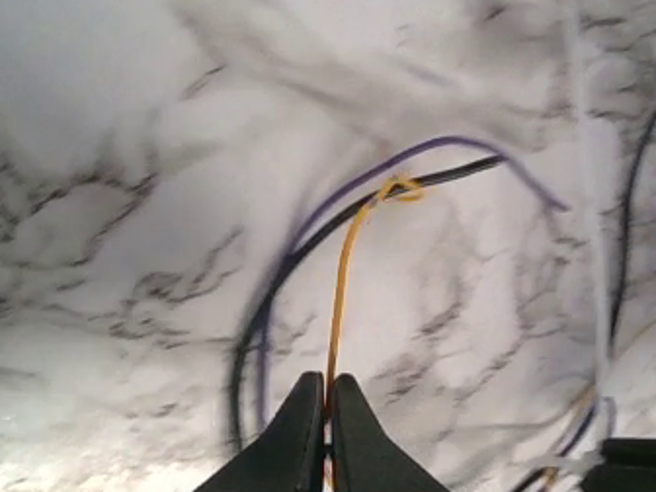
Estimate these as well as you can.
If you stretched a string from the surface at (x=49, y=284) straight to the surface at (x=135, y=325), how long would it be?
21 millimetres
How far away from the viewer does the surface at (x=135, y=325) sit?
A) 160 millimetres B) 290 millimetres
A) 160 millimetres
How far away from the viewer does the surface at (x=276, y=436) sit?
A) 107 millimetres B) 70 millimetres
A) 107 millimetres
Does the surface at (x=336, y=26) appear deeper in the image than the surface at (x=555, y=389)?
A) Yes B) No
B) No
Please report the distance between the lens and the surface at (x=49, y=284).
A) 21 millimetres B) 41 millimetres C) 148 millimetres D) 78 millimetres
C) 148 millimetres
